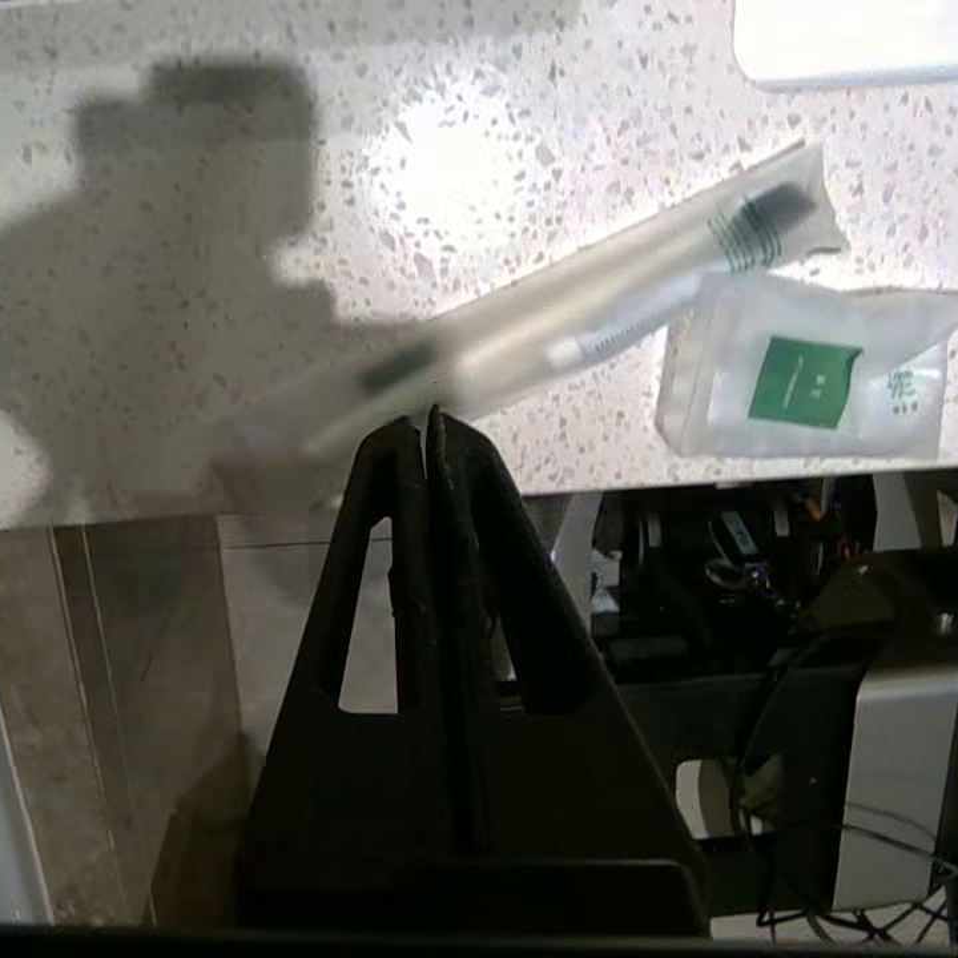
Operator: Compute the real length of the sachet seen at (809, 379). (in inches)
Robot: About 3.4 inches
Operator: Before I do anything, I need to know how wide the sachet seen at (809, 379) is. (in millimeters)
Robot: About 53 millimeters
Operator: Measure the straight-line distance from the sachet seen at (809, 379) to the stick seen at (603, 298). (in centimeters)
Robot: About 6.8 centimeters
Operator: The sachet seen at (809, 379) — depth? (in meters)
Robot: About 0.273 meters
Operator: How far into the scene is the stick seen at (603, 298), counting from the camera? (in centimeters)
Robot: About 28.3 centimeters
